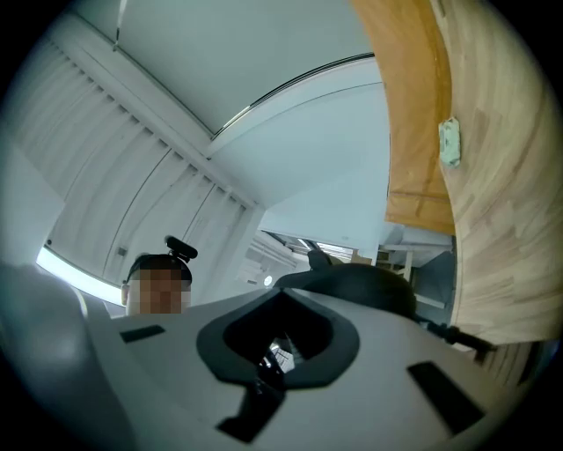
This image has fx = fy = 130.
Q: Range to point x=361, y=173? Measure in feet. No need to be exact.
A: 3 feet
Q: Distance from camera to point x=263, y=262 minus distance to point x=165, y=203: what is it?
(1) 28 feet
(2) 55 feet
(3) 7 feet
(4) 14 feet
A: (4)
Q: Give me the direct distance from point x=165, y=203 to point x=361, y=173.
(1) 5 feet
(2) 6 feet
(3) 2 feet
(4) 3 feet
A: (2)
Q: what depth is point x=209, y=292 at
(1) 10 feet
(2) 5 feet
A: (2)
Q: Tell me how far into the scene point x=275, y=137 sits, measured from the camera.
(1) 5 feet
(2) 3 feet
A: (2)
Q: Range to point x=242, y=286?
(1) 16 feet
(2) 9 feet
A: (1)
